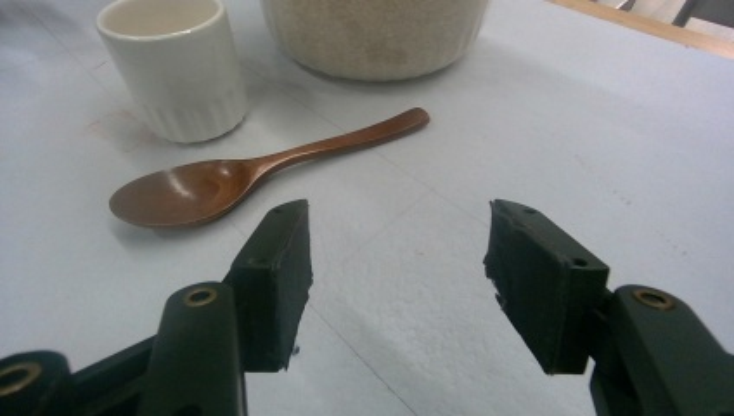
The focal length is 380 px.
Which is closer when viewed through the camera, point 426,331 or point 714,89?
point 426,331

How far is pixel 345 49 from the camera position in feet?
0.79

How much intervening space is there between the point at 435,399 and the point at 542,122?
19.4 centimetres

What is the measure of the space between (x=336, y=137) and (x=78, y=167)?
152mm

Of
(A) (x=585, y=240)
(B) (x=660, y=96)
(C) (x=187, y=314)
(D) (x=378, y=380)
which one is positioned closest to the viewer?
(C) (x=187, y=314)

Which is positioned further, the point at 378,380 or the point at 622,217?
the point at 622,217

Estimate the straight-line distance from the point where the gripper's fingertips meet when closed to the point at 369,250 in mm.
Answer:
73

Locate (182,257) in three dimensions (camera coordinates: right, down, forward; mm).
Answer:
(-88, 24, 179)

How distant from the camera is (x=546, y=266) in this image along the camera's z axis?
7.5 centimetres

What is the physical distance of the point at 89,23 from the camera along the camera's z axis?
0.34m

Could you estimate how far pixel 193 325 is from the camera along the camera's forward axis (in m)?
0.06

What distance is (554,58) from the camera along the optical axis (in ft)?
1.02

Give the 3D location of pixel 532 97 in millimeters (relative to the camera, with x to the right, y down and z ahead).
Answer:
(120, -79, 271)

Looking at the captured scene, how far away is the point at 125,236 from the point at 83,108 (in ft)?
0.43

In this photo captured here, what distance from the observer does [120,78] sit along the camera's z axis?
0.923ft

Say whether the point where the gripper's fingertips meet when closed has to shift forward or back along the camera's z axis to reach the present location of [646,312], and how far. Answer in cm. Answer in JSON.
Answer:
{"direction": "back", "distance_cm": 5.1}

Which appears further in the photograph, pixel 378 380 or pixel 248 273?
pixel 378 380

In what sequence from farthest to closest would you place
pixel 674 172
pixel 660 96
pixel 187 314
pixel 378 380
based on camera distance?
pixel 660 96 → pixel 674 172 → pixel 378 380 → pixel 187 314

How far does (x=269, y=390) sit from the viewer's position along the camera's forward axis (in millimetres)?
141

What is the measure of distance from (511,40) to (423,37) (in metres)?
0.14

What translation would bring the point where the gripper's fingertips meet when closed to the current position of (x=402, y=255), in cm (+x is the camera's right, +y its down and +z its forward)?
(0.9, 1.7, 6.9)

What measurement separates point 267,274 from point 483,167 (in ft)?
0.59

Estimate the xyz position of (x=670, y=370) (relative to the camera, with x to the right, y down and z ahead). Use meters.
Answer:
(0.042, 0.022, 0.051)

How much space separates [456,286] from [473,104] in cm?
14.6

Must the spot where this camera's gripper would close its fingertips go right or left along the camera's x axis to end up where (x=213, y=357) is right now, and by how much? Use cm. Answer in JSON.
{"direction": "left", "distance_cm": 3.1}

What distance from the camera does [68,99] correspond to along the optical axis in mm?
262

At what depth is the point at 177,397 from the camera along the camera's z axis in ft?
0.16
